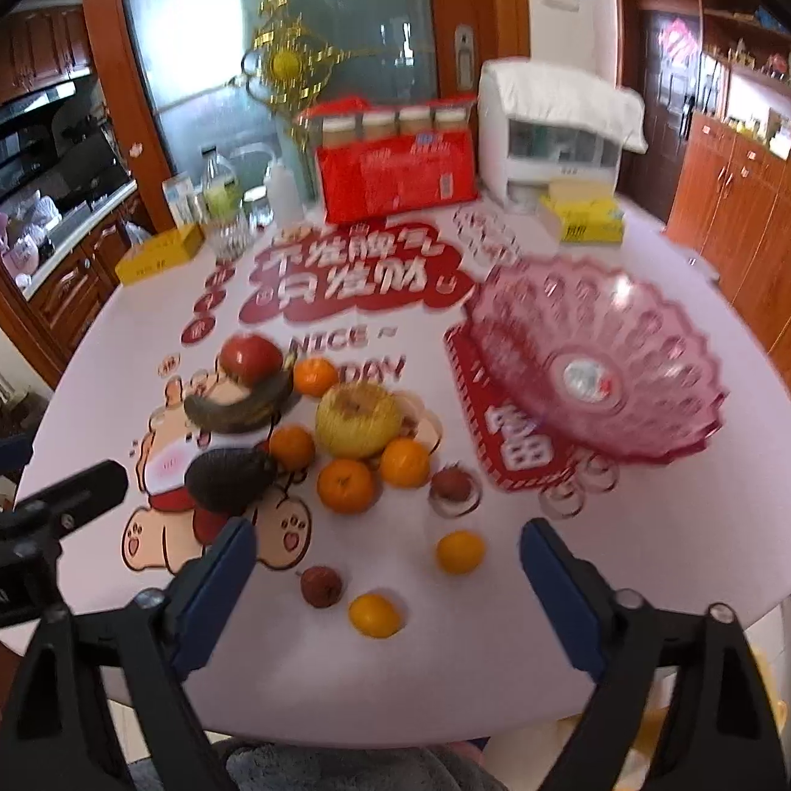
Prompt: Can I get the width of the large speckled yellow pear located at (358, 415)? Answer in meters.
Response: Looks like 0.068 meters.

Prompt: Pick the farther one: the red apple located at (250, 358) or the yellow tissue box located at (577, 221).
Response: The yellow tissue box is more distant.

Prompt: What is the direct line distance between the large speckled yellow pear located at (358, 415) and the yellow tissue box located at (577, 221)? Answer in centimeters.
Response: I get 48.9 centimeters.

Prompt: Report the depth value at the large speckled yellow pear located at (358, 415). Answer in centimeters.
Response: About 28.2 centimeters from the camera.

